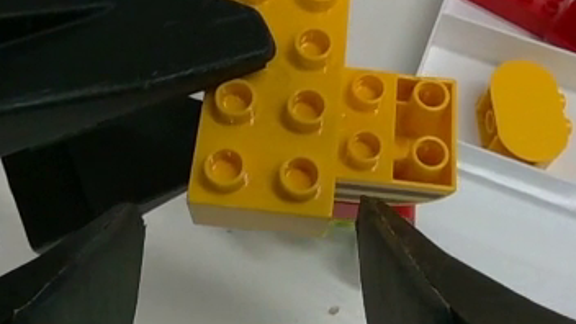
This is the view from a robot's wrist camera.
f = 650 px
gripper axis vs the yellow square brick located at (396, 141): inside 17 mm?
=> no
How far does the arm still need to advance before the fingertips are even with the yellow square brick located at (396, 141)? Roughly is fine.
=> 16 mm
